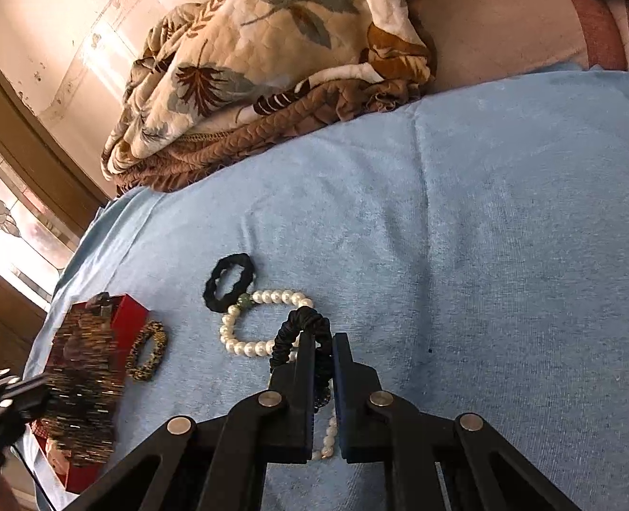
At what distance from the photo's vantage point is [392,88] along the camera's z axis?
31.2cm

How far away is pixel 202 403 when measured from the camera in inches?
7.08

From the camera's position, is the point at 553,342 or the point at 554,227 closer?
the point at 553,342

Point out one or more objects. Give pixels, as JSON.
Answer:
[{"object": "black scrunchie", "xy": [297, 323]}, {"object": "pearl bracelet", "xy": [252, 321]}]

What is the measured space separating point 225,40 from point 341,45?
0.15 m

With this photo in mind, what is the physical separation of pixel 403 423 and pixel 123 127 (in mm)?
733

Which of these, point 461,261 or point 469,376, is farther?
point 461,261

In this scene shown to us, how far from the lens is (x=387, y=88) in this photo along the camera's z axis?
316 millimetres

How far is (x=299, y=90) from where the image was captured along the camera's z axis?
340 millimetres

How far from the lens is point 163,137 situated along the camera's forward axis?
0.42 m

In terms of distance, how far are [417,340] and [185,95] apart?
41.7 centimetres

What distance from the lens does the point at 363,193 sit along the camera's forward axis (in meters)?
0.24

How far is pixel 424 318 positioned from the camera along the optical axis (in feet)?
0.48

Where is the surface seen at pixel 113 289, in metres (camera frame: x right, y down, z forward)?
(-0.318, 0.051, 0.382)

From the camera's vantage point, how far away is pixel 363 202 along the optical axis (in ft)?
0.75

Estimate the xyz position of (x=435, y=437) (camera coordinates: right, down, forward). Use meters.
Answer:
(0.032, 0.048, 0.061)

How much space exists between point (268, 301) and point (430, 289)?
0.11m

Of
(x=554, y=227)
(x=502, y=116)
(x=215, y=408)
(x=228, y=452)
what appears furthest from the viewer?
(x=502, y=116)
